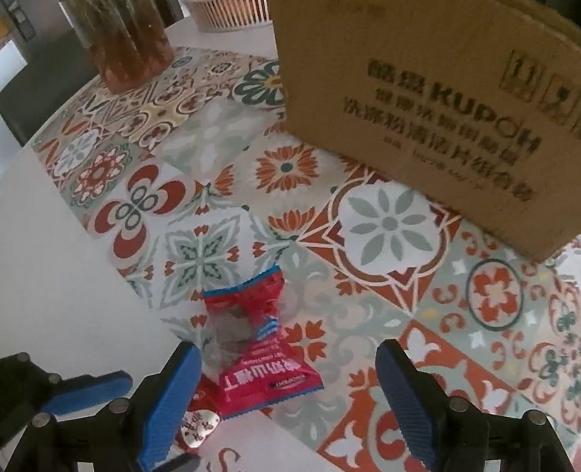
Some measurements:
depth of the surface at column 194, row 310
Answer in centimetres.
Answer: 19.0 centimetres
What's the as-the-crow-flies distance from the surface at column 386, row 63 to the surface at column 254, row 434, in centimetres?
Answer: 22.6 centimetres
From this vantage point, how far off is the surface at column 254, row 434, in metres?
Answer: 0.147 metres
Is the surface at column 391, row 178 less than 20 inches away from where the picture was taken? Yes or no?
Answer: yes
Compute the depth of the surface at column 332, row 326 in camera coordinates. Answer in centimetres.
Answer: 17.5 centimetres
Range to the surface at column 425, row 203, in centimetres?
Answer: 20.9 centimetres
